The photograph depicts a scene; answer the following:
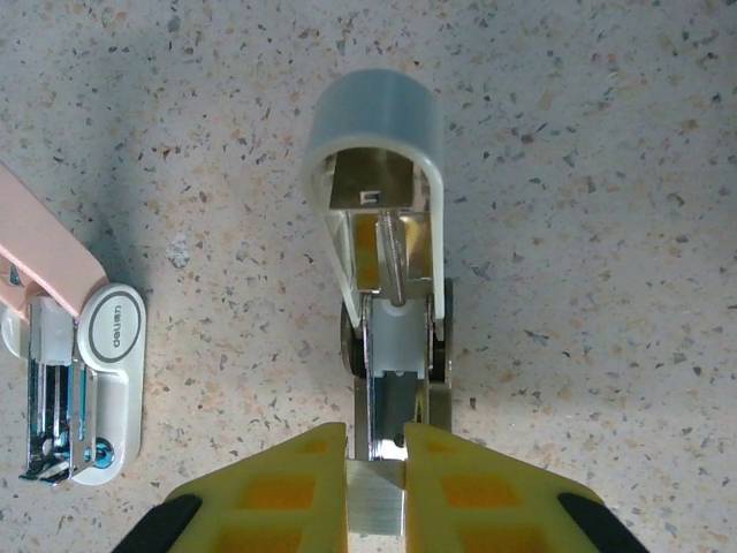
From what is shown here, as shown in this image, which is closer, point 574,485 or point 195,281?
point 574,485

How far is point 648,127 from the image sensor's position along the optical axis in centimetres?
11.8

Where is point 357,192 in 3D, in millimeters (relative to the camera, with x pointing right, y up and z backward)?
(-2, 14, -69)

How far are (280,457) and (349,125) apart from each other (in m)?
0.054

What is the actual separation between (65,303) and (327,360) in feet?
0.235

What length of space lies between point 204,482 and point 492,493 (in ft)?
0.144

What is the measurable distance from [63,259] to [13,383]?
0.245 ft

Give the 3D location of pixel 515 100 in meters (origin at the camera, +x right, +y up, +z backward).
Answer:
(0.040, 0.050, -0.124)

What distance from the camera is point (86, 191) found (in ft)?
0.482

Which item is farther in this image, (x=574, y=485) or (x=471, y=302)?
(x=471, y=302)

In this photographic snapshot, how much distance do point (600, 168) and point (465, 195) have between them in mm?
36

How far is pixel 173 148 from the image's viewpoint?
141 mm

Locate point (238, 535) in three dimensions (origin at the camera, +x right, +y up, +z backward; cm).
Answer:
(-1.7, -3.3, -5.8)

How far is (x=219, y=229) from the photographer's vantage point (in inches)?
5.51

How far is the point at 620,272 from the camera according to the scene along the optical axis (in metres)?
0.121

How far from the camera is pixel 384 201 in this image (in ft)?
0.227

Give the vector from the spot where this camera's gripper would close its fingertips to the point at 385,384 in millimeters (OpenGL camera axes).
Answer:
(2, 9, -19)

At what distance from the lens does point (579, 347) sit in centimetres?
12.4

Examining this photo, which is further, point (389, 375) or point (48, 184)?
point (48, 184)

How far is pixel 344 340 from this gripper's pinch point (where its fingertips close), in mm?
29

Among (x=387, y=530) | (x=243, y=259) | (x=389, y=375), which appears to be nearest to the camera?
(x=387, y=530)

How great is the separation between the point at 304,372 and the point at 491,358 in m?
0.055

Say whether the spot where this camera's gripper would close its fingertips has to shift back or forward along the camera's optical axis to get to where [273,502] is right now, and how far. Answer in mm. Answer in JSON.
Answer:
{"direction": "back", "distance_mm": 24}

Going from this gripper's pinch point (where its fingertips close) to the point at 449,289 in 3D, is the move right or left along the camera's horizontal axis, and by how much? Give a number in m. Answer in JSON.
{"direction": "right", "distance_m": 0.019}

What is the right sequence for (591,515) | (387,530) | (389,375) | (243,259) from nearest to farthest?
(591,515), (387,530), (389,375), (243,259)

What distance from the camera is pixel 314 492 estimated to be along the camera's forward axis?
0.212ft

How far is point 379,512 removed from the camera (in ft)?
0.283
